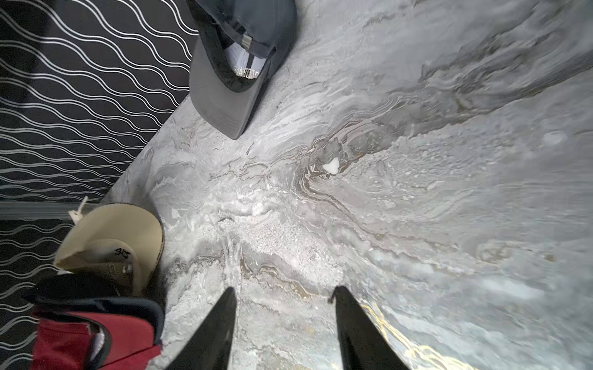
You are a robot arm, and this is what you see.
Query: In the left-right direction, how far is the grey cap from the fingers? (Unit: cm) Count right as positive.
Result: -5.0
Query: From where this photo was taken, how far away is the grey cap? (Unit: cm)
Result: 31.2
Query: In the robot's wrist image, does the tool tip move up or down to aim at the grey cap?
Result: up
